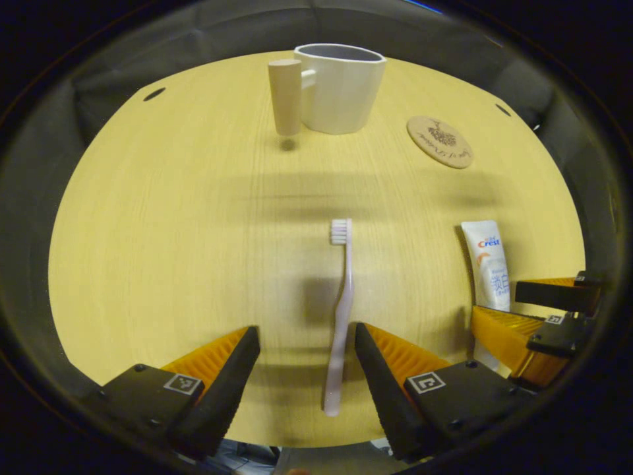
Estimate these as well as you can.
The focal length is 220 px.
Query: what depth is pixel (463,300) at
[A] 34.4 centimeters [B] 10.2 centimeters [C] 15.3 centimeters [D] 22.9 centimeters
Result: [C] 15.3 centimeters
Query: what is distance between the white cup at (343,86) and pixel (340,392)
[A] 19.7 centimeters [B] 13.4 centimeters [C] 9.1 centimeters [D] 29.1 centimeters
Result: [D] 29.1 centimeters
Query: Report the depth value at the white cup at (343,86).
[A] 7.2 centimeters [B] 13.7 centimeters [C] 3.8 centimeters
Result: [B] 13.7 centimeters
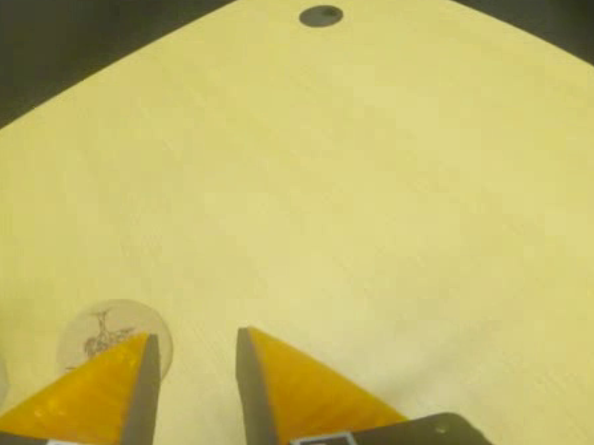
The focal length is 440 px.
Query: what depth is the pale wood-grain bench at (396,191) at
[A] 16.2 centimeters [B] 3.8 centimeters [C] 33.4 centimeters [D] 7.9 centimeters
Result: [C] 33.4 centimeters
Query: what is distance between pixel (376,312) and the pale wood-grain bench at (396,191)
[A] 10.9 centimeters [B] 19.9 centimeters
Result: [A] 10.9 centimeters
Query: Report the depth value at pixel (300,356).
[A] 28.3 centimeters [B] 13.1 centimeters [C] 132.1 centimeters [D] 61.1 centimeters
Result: [B] 13.1 centimeters
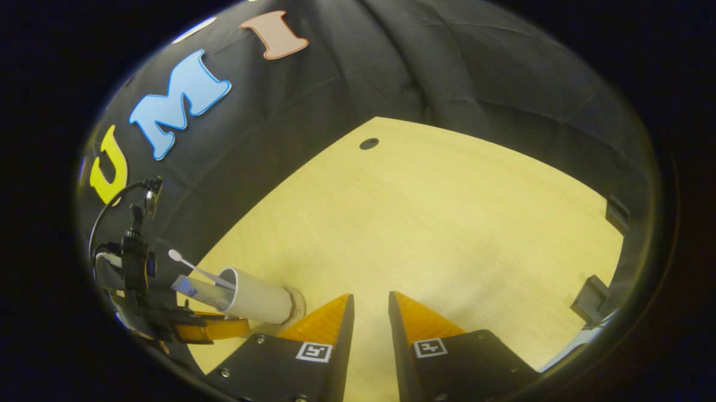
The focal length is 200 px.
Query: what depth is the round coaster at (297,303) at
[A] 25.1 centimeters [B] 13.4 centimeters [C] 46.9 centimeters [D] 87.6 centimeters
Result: [A] 25.1 centimeters
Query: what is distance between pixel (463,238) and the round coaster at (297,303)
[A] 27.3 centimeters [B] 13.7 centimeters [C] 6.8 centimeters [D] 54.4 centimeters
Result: [A] 27.3 centimeters
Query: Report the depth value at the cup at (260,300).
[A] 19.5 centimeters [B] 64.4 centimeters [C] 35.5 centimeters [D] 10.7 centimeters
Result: [A] 19.5 centimeters
